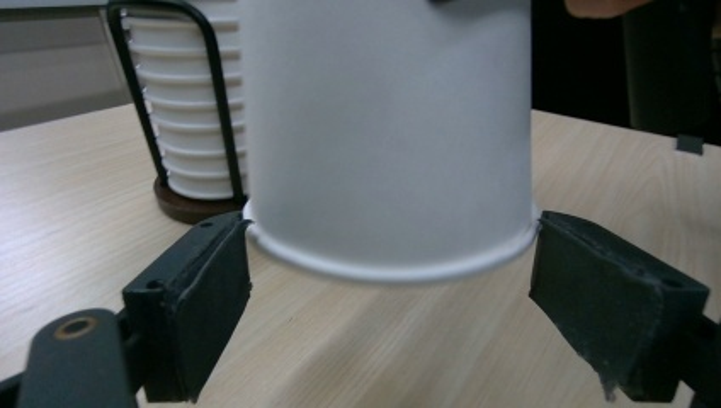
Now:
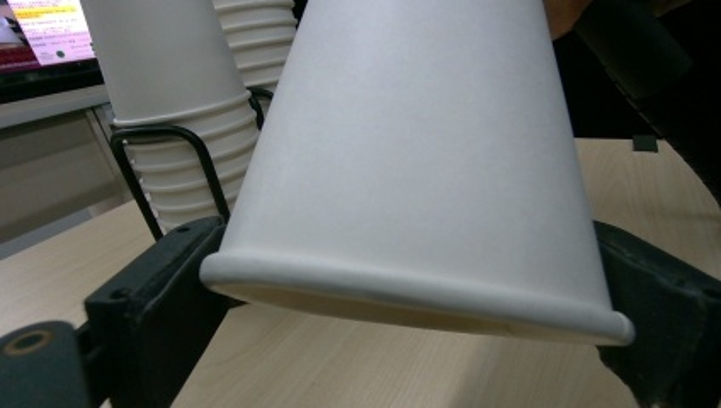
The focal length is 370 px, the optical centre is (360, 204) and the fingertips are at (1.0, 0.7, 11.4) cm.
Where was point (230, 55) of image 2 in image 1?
out of view
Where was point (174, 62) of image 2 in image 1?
out of view
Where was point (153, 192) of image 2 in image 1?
[150, 82]
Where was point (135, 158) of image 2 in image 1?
[133, 36]
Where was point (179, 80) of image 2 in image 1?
out of view
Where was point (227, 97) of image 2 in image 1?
out of view
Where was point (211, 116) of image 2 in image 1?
[224, 2]
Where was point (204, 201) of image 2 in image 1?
[205, 101]
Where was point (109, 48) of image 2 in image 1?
out of view
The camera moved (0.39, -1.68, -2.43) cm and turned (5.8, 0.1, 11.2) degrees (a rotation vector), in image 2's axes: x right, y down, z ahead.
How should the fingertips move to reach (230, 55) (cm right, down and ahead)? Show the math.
In image 1: out of view, so can't triangulate
Depth: about 24.0 cm
Right of the camera: about -8.5 cm
Down from the camera: about -9.8 cm
From the fingertips = (right, down, depth) - fingertips = (-8.5, -9.8, 24.0) - (1.0, 0.7, 11.4) = (-9.5, -10.5, 12.6) cm
Between the fingers? no
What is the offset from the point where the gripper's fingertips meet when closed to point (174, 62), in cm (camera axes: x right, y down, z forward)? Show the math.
In image 1: out of view, so can't triangulate
Depth: about 21.0 cm
Right of the camera: about -10.7 cm
Down from the camera: about -8.2 cm
From the fingertips = (right, down, depth) - fingertips = (-10.7, -8.2, 21.0) - (1.0, 0.7, 11.4) = (-11.7, -8.9, 9.6) cm
Between the fingers? no
